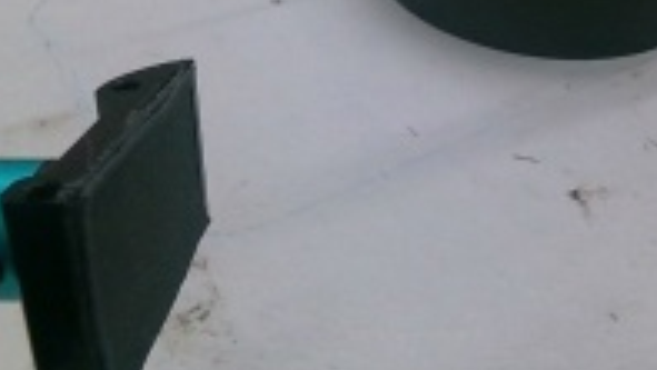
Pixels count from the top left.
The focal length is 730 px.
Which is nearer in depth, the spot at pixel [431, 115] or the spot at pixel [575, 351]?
spot at pixel [575, 351]

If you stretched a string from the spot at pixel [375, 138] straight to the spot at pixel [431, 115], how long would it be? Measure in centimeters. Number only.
2.4

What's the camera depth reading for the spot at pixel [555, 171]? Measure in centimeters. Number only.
23.0

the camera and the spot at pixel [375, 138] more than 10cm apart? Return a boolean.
True

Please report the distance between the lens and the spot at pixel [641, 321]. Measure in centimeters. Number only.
19.0

